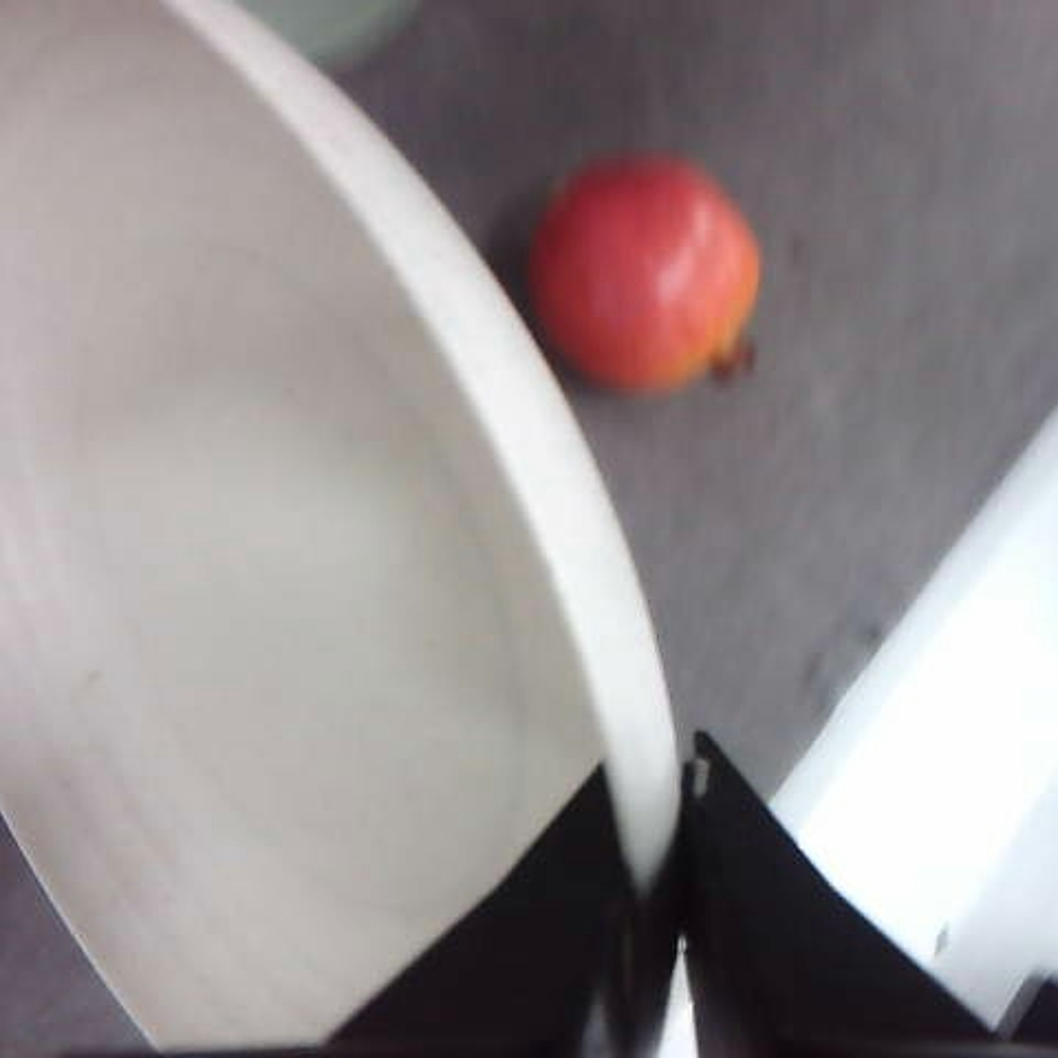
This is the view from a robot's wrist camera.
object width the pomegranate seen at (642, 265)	7.9 centimeters.
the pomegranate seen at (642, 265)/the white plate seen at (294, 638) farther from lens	The pomegranate.
